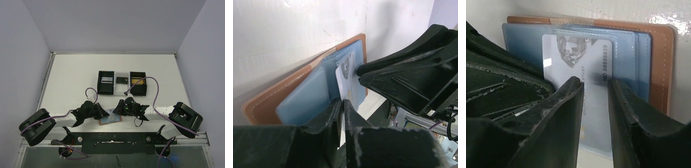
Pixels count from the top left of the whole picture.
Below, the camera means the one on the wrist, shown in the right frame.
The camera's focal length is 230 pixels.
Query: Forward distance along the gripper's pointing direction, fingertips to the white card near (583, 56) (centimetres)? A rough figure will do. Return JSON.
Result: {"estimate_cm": 2}
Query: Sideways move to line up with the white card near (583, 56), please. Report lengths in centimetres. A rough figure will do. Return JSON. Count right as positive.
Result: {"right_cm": -1}
